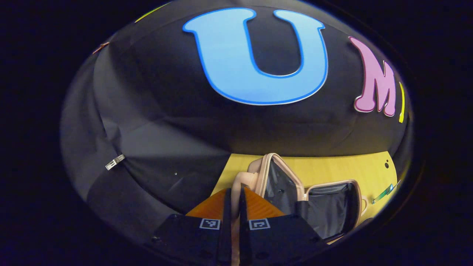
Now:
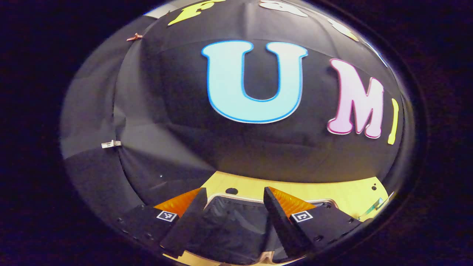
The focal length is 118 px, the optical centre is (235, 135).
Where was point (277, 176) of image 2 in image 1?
[299, 152]
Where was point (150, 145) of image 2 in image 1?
[155, 146]
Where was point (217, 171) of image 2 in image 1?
[232, 154]
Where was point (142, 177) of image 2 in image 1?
[158, 180]
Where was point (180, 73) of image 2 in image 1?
[163, 58]
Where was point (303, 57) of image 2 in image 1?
[321, 29]
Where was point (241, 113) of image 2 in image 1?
[255, 95]
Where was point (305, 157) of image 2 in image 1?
[327, 135]
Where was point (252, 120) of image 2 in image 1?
[270, 101]
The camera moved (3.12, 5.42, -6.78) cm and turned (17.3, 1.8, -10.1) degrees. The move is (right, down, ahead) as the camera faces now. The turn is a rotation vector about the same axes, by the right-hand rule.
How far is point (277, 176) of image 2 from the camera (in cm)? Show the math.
In image 1: (299, 152)
Lens distortion: too large to triangulate
Depth ~ 43.9 cm
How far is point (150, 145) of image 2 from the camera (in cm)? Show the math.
In image 1: (155, 146)
Lens distortion: too large to triangulate
Depth ~ 41.1 cm
